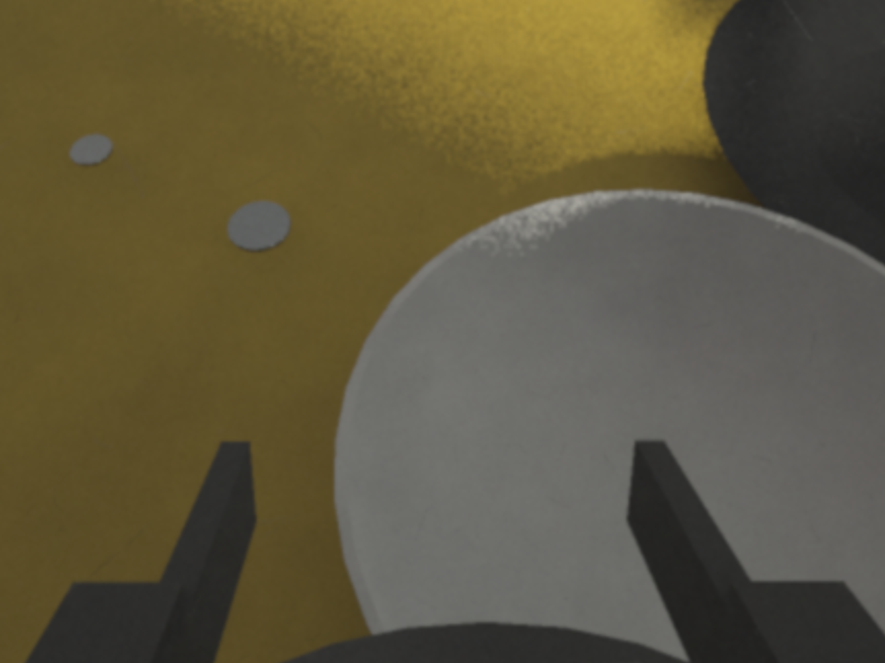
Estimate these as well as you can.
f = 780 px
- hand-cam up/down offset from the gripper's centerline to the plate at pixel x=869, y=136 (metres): up 0.041
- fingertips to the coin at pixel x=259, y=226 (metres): left 0.067, up 0.008 and forward 0.173
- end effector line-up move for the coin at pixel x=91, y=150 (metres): left 0.147 and up 0.033
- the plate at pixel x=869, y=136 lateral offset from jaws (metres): right 0.190
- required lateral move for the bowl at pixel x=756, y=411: right
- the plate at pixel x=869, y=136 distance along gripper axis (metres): 0.200
